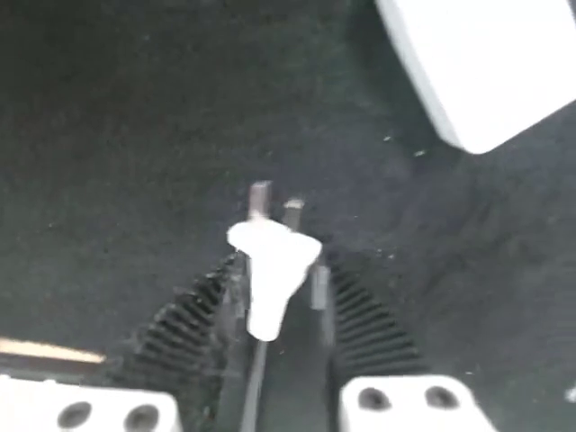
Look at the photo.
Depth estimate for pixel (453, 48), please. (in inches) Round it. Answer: About 4 in.
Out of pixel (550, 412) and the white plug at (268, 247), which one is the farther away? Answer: Pixel (550, 412).
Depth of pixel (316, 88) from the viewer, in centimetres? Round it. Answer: About 11 cm.
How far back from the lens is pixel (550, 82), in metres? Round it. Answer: About 0.09 m.
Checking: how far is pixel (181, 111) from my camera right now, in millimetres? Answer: About 109 mm.
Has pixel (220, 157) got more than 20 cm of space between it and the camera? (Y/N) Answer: N.
